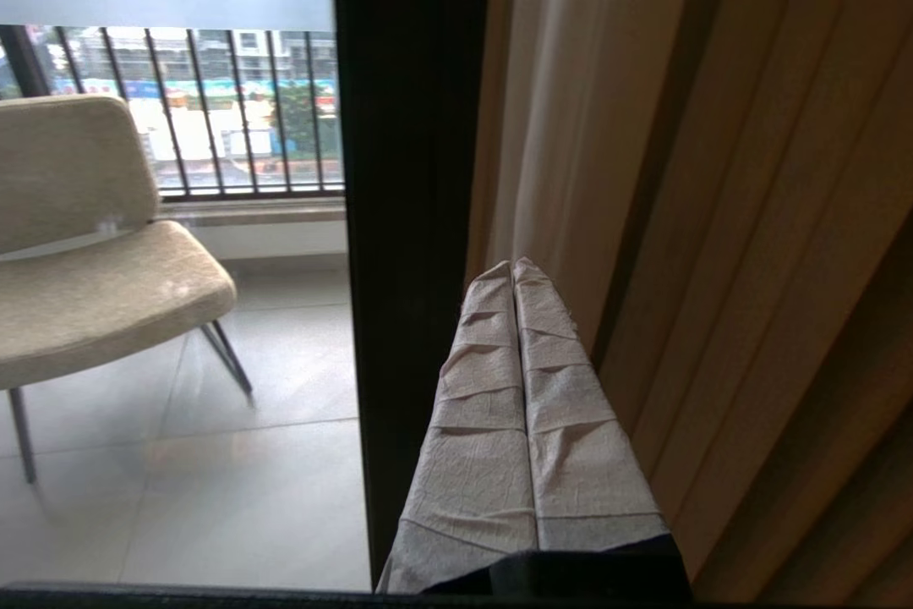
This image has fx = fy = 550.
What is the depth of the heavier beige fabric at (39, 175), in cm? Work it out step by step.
Actual span: about 38.6 cm
Edges: (30, 99), (47, 242)
Span in pixels = sqrt((47 - 30)^2 + (242 - 99)^2) = 144 px
Distance = focal length * actual span / span in pixels = 550 * 38.6 / 144 = 147.4 cm
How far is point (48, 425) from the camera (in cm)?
152.2
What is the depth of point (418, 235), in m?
0.56
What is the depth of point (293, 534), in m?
1.33
